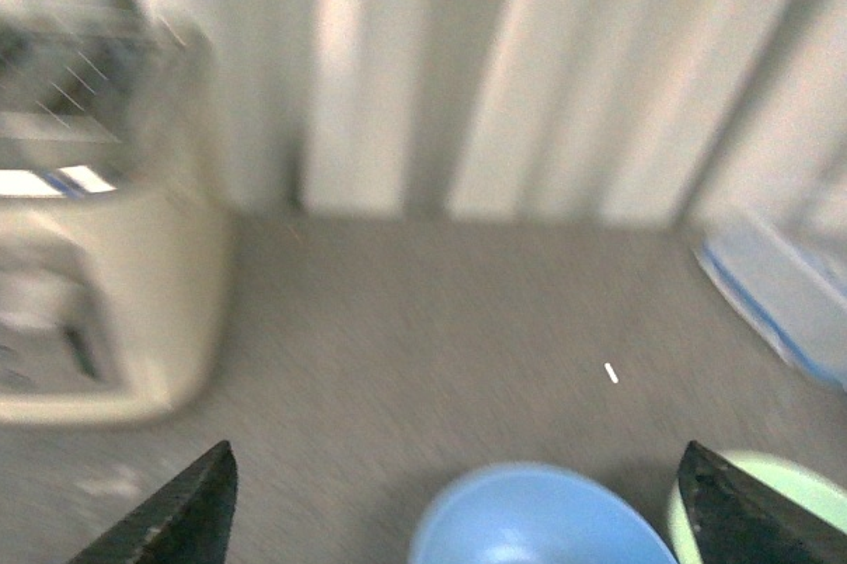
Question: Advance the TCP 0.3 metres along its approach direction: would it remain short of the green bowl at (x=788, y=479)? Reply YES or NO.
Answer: NO

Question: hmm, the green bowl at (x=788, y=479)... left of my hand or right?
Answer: I'm going with right.

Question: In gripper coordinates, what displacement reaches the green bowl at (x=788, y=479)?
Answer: The gripper should go 0.274 metres to the right, 0.215 metres down and 0.220 metres forward.

